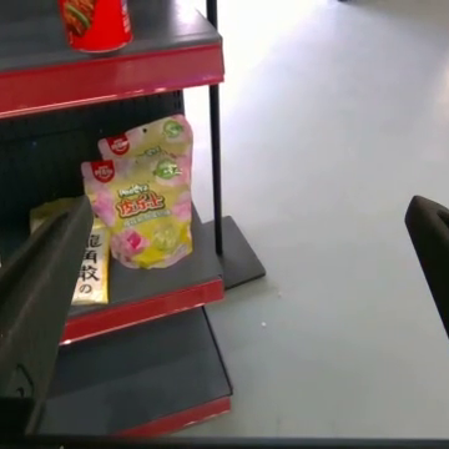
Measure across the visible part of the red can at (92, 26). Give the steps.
Real size ≈ 6.2 cm
Edge pixels: (65, 26), (130, 26)
Size in the image = 130 − 65 = 65 px
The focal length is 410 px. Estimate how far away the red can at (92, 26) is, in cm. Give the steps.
Distance from the camera = focal length × real size / size in the image = 410 × 6.2 / 65 = 39.1 cm
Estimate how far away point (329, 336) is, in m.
1.27
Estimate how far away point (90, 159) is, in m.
0.85
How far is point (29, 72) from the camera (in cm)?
39.3
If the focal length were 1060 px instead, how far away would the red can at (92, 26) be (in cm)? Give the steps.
Distance from the camera = focal length × real size / size in the image = 1060 × 6.2 / 65 = 101.1 cm
